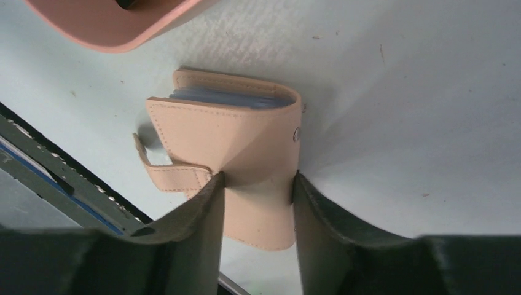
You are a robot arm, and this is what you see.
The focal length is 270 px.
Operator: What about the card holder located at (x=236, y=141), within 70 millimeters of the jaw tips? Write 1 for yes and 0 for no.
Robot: 1
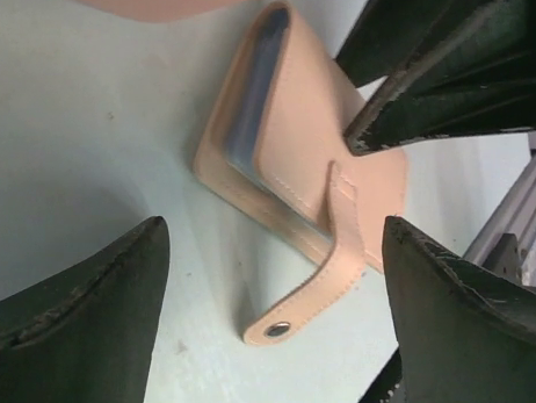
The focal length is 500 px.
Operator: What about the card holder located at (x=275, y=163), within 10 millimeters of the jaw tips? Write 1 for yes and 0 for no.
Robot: 0
